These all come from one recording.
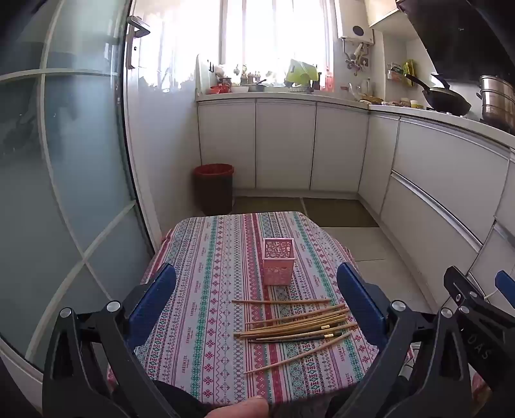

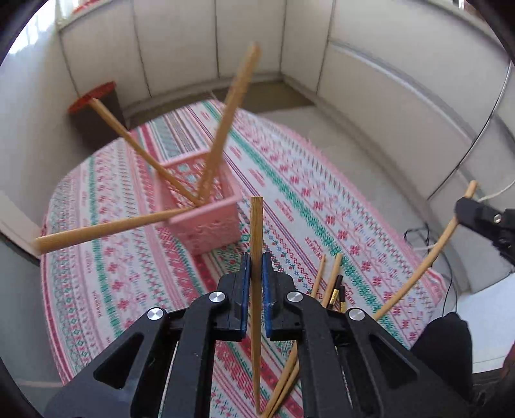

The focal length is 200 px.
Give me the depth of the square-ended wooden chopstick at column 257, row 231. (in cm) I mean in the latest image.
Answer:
Approx. 11.5 cm
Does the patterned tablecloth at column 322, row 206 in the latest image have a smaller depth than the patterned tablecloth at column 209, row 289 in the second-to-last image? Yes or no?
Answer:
Yes
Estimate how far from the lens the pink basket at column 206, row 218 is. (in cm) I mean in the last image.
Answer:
Approx. 17.9 cm
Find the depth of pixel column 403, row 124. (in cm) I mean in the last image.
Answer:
Approx. 51.4 cm
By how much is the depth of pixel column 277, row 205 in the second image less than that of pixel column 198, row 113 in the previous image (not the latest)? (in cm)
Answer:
93.1 cm
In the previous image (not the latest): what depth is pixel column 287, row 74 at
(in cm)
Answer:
Approx. 133.7 cm
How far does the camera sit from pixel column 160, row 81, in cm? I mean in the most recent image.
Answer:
Approx. 82.2 cm
